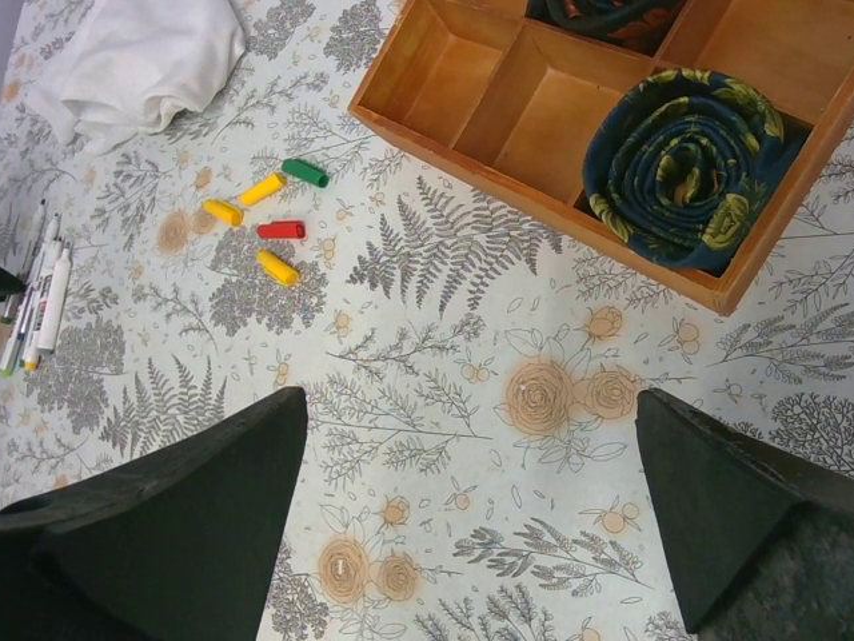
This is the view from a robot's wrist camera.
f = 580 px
Question: How far in the gripper's pointing direction does the red cap at (286, 227) lie beyond the fingertips, in cm?
Answer: Around 24.9 cm to go.

Question: how much further forward from the gripper tips to the yellow cap at (278, 267)
(in cm)
Answer: Approx. 22.3 cm.

Question: Sighting down the gripper, is the wooden tray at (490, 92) within 2 cm of that line? Reply YES or NO.
Answer: NO

Question: How far do I need to slide sideways to line up with the red cap at (286, 227), in cm?
Answer: 14.0 cm to the left or so.

Question: To grab the yellow cap at (278, 267), do I steer left or right?
Answer: Pretty sure it's left.

